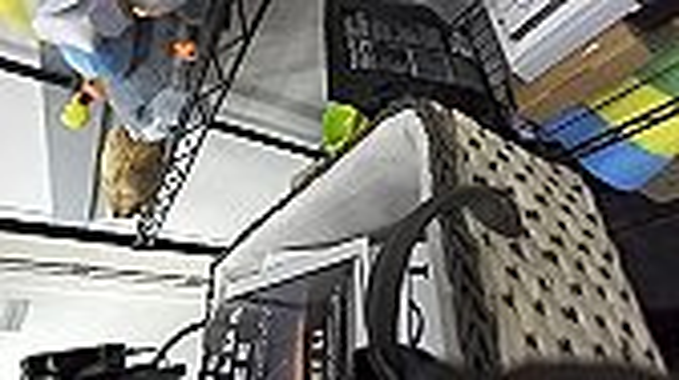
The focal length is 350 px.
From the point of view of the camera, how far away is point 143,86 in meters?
0.412

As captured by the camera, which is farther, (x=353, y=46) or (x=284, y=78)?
(x=284, y=78)

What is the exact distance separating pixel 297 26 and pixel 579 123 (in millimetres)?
526

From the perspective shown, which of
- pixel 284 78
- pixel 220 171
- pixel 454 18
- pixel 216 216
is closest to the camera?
pixel 454 18

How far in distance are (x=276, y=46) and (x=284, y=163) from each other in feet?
1.260

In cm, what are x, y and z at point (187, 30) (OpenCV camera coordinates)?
(-15.9, -18.3, 39.5)

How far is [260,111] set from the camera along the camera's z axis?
2.953 ft

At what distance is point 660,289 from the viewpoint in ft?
2.523

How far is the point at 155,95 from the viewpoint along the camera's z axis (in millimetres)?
419

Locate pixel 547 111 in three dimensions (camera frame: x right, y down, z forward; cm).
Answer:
(27.2, -10.2, 43.7)

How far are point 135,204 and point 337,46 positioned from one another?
1.356 ft

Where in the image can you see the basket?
(543, 252)

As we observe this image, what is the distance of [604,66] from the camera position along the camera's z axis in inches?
14.76

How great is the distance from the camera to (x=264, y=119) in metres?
0.927

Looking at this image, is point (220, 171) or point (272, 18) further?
point (220, 171)

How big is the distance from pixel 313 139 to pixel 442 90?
58.2cm

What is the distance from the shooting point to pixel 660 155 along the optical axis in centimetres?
47.7

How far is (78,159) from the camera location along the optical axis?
0.983 metres
